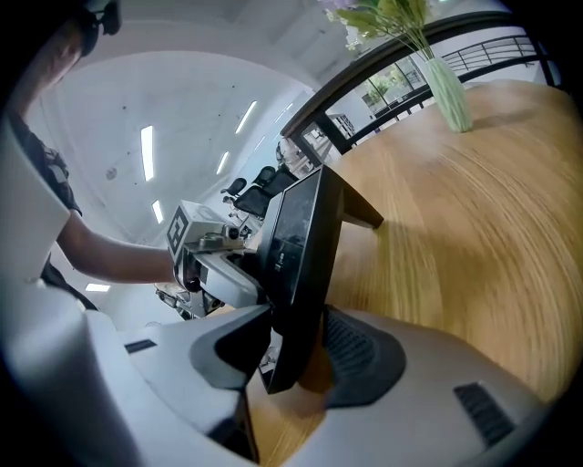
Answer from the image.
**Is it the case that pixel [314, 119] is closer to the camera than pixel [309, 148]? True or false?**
True

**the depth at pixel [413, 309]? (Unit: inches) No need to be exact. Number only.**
3

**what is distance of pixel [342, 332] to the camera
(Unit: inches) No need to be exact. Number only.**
3

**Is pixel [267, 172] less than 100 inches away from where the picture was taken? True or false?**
True

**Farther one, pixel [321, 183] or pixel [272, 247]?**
pixel [272, 247]

